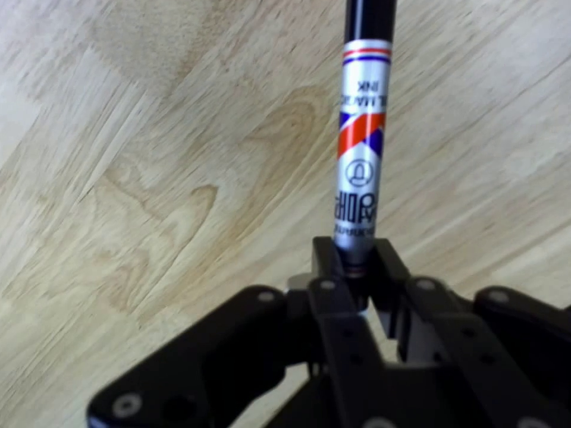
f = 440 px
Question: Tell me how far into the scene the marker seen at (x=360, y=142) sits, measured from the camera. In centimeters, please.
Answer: 14.4 cm

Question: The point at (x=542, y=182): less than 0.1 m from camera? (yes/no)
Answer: No

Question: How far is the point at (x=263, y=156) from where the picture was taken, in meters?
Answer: 0.283 m

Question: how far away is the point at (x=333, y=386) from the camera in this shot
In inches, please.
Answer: 3.2 in

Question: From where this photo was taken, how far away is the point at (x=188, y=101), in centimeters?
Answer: 26.4 cm

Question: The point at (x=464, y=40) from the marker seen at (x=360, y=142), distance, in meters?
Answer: 0.145 m

